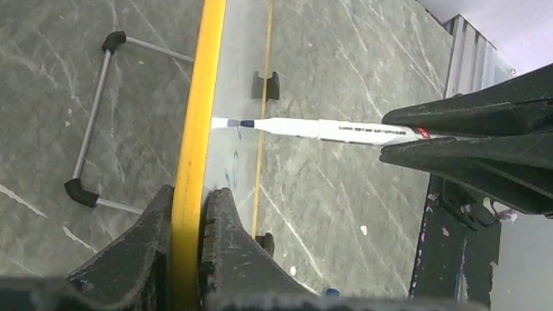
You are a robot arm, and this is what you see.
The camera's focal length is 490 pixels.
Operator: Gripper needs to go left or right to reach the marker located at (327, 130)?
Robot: right
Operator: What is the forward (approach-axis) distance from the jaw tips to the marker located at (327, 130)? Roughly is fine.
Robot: 6 cm
